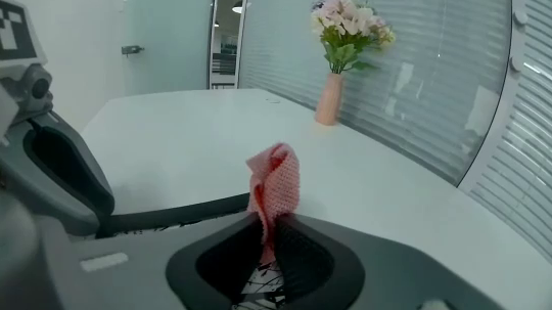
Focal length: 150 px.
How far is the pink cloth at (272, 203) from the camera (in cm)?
10.8
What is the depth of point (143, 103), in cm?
35.8
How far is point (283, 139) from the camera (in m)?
0.278
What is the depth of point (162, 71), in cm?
131.7
